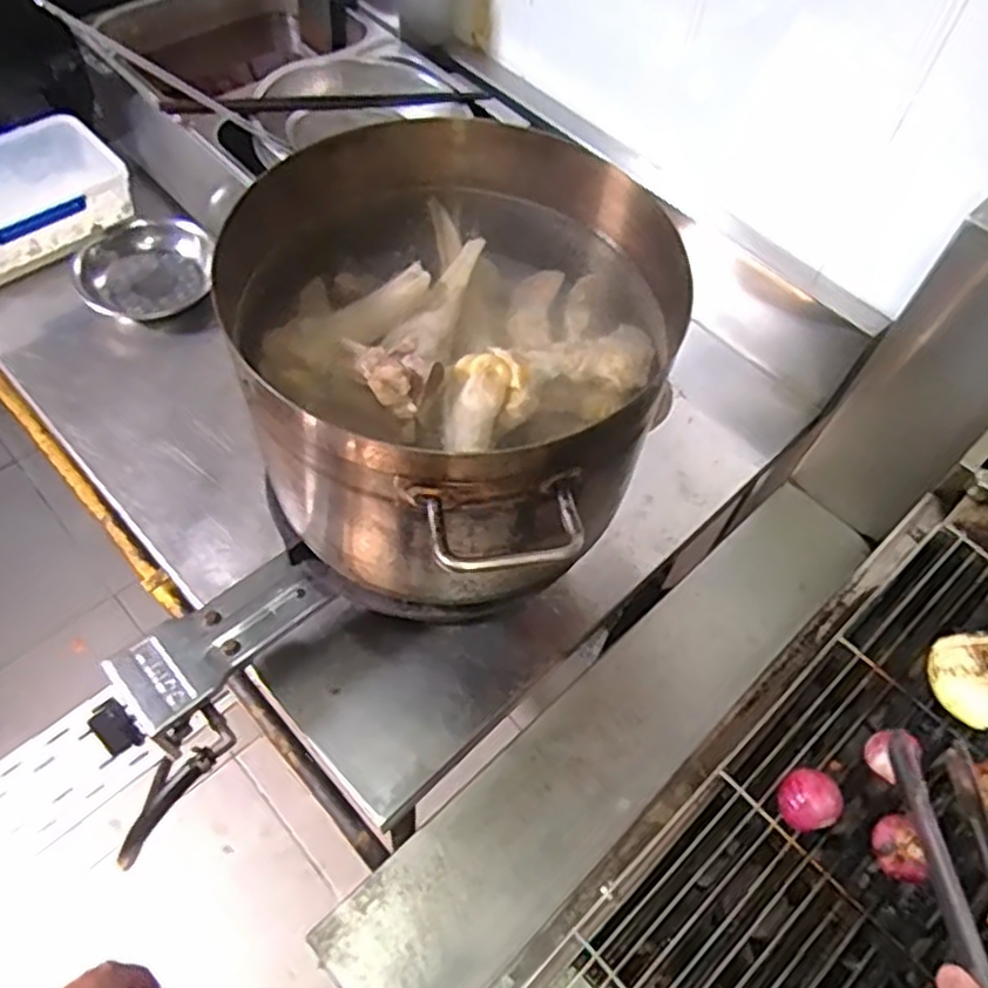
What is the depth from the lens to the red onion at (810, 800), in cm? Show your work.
Edge pixels: (776, 800), (843, 800)
Physical span across the view ≈ 4.5 cm
Span in the image = 843 − 776 = 67 px
Focal length ≈ 800 px
Distance from the camera = focal length × physical span / span in the image = 800 × 4.5 / 67 = 53.7 cm
